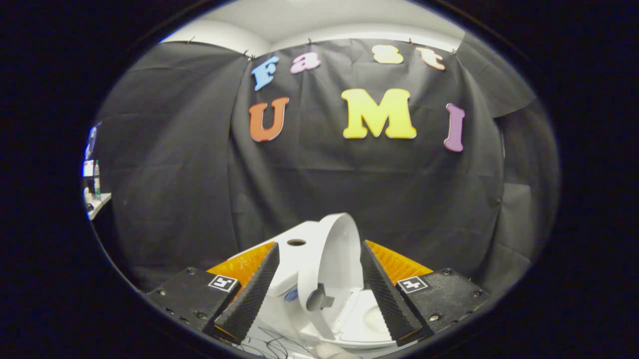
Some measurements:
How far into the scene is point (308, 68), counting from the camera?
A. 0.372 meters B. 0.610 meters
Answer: B
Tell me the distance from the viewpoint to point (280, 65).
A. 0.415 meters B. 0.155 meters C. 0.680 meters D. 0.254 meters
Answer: C
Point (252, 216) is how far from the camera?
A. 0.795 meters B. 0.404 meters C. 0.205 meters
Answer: A
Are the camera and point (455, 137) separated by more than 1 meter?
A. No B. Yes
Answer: A
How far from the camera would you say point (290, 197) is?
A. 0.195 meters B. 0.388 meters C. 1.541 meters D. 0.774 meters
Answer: D
